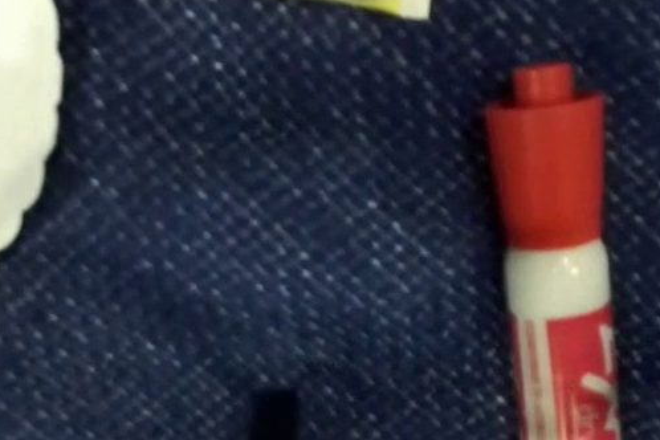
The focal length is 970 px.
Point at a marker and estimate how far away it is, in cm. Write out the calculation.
Position in the image: (548, 122)
Edge pixels: (514, 362), (615, 355)
Apparent span = sqrt((615 - 514)**2 + (362 - 355)**2) = 101 px
Actual span ~ 1.7 cm
Depth = focal length * actual span / apparent span = 970 * 1.7 / 101 = 16.3 cm
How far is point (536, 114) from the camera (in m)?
0.150
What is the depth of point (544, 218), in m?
0.156
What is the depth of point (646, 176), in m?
0.163
